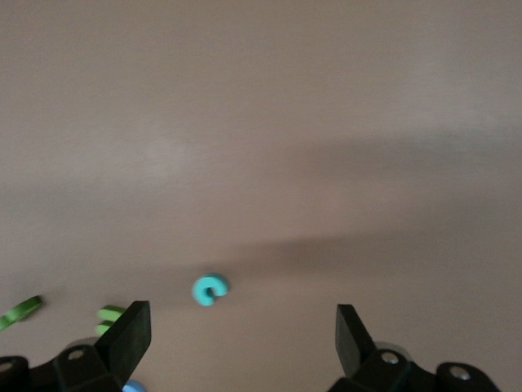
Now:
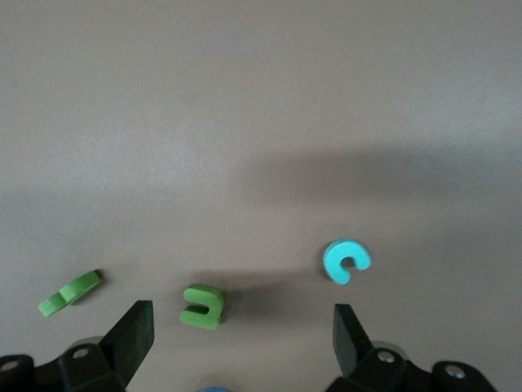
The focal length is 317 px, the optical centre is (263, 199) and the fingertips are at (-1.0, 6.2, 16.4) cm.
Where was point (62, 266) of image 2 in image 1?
[10, 294]
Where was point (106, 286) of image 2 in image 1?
[44, 307]
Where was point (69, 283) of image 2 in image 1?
[14, 308]
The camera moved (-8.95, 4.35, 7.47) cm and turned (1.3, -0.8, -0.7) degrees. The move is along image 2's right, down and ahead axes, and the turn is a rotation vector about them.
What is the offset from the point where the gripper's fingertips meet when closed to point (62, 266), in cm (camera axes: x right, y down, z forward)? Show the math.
In image 1: (10, 294)
Lens distortion: small
Without the rotation = (10, 294) rotated by (-1.3, 0.8, 0.7) degrees = (14, 298)
Parallax in x = 14 − 62 = -48 px
Pixels from centre = 14 − 263 = -249 px
Depth = (focal length × move right − pixels from centre × move ahead) / parallax = (317 × (-8.95) − (-249) × 7.47) / (-48) = (-2837.15 − (-1860.03)) / (-48) = -977.12 / (-48) = 20.4 cm
Right of the camera ≈ -13.1 cm
Down from the camera ≈ 4.4 cm
From the fingertips = (right, down, depth) − fingertips = (-13.1, 4.4, 20.4) − (-1.0, 6.2, 16.4) = (-12.1, -1.8, 4.0) cm
Would closing now pinch that exact spot? no
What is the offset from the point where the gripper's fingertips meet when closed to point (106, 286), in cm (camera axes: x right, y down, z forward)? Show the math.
In image 1: (44, 307)
Lens distortion: small
Without the rotation = (44, 307) rotated by (-1.3, 0.8, 0.7) degrees = (47, 311)
Parallax in x = 47 − 106 = -59 px
Pixels from centre = 47 − 263 = -216 px
Depth = (focal length × move right − pixels from centre × move ahead) / parallax = (317 × (-8.95) − (-216) × 7.47) / (-59) = (-2837.15 − (-1613.52)) / (-59) = -1223.63 / (-59) = 20.7 cm
Right of the camera = (x − centre x) × depth / focal length = (106 − 263) × 20.7 / 317 = -10.3 cm
Down from the camera = (y − centre y) × depth / focal length = (286 − 199) × 20.7 / 317 = 5.7 cm
From the fingertips = (right, down, depth) − fingertips = (-10.3, 5.7, 20.7) − (-1.0, 6.2, 16.4) = (-9.3, -0.5, 4.3) cm
Would closing now pinch that exact spot? no
